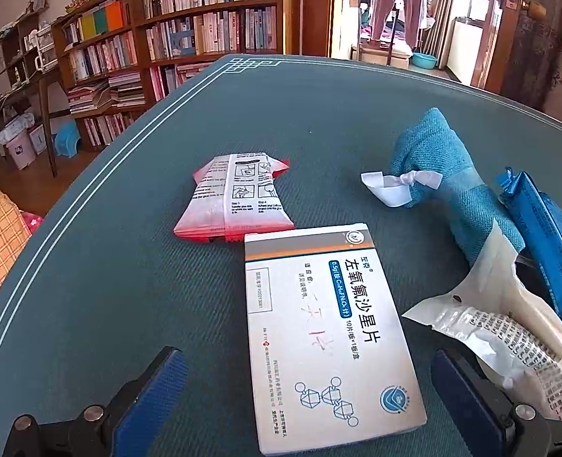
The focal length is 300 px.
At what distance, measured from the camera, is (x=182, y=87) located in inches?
14.15

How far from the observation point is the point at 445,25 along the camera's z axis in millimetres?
2902

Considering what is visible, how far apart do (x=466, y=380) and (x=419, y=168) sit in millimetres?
123

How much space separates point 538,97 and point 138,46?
1.755 meters

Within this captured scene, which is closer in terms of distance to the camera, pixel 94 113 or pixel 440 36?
pixel 94 113

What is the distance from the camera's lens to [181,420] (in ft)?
0.345

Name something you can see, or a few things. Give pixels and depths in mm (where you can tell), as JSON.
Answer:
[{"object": "blue cloth roll", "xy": [449, 182], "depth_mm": 147}, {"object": "red-and-white sachet", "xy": [233, 199], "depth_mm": 159}, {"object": "blue wipes pack", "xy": [550, 241], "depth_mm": 109}, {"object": "white medicine box", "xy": [333, 338], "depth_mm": 108}, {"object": "clear bandage packet", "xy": [518, 352]}]

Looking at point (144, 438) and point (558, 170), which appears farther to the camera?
point (558, 170)

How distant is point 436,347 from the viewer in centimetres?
11.9

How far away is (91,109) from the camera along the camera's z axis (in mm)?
1531

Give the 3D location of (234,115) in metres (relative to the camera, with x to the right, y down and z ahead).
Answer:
(-0.048, -0.113, 0.282)

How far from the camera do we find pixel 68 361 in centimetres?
12.3

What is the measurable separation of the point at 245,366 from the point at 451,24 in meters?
4.587

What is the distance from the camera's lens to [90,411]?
0.062 m

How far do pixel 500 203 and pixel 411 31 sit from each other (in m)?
2.670

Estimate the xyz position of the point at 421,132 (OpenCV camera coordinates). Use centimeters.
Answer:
(8.2, -6.0, 15.9)

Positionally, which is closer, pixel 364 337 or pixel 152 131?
pixel 364 337

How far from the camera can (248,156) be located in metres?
0.183
